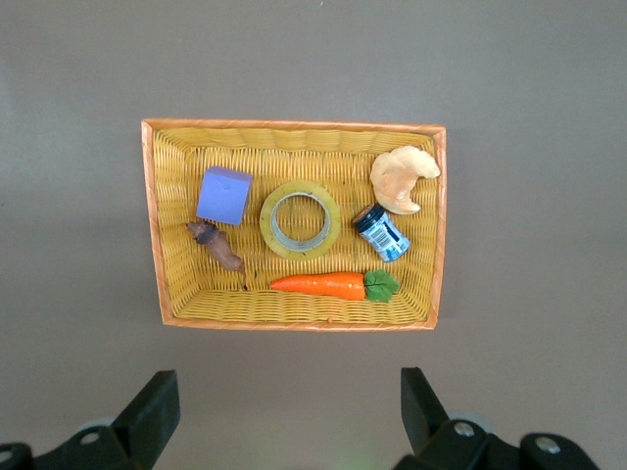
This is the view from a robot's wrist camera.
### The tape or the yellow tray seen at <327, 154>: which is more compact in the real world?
The tape.

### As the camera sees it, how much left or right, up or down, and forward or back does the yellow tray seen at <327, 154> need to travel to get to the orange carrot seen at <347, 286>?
Right: 29 mm; down: 193 mm; forward: 11 mm.

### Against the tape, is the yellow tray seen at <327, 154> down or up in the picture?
Up.

